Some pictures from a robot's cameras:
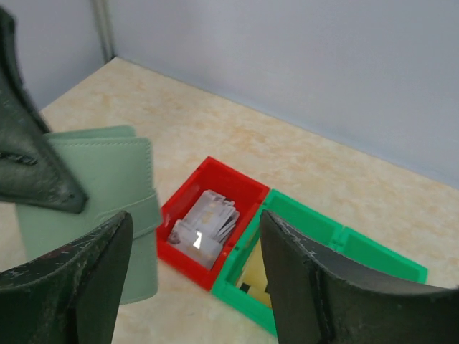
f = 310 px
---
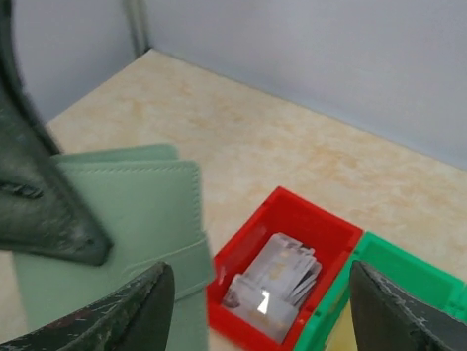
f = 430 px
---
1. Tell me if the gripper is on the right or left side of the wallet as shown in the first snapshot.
Right.
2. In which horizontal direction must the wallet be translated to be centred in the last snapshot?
Right.
